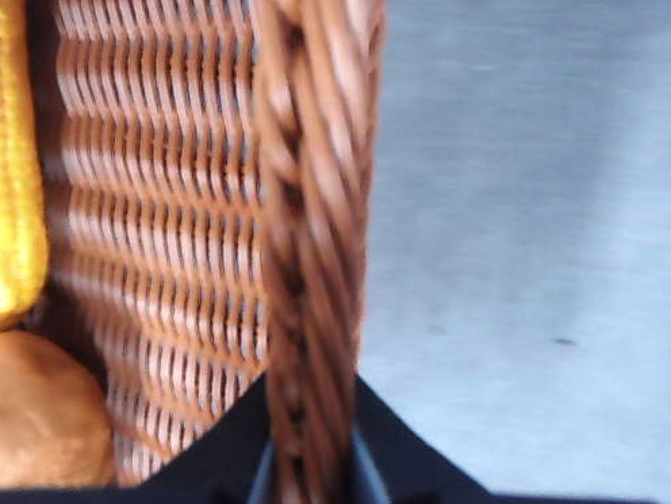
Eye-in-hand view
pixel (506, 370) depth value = 11 inches
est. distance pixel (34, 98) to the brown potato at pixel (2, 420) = 4 inches
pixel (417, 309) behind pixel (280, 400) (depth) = 7 inches
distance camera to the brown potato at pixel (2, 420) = 7 inches
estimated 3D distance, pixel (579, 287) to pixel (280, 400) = 8 inches
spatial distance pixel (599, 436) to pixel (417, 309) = 4 inches
